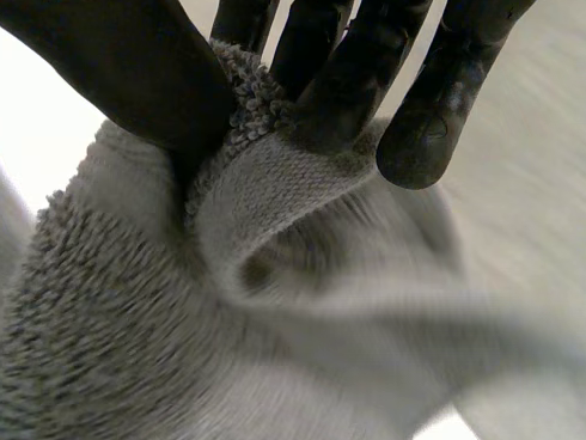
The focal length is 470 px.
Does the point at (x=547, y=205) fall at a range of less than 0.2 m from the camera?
No
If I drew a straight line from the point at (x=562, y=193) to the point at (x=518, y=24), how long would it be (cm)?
19.6
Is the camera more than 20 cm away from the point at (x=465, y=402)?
Yes
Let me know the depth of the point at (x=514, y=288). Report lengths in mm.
545
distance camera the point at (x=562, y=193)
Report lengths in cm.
52.1
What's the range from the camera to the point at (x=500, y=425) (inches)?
21.9
